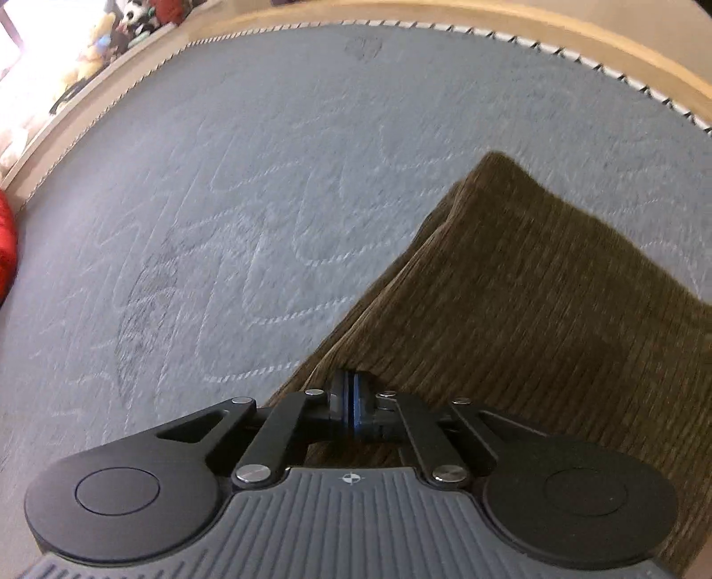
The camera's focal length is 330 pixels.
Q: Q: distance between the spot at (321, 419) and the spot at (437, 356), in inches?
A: 2.3 inches
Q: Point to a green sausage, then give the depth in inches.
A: I can't spot any green sausage.
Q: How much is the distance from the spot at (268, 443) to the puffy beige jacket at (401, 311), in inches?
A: I don't see any puffy beige jacket in this image.
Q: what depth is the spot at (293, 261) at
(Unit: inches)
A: 8.9 inches
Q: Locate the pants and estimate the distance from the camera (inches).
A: (534, 311), 5.1 inches
